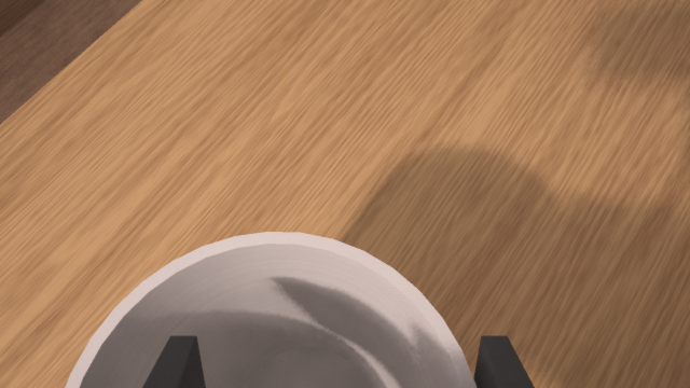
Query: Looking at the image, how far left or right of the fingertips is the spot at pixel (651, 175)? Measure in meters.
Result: Right: 0.148 m
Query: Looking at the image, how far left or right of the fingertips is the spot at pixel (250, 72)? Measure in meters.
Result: Left: 0.047 m
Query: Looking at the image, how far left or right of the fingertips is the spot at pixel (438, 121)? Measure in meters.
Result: Right: 0.049 m
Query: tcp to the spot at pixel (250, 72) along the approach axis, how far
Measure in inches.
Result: Roughly 7.2 in
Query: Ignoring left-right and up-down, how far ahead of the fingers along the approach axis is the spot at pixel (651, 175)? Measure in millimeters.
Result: Roughly 134 mm
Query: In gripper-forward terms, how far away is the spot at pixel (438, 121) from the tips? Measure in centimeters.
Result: Roughly 15.8 cm
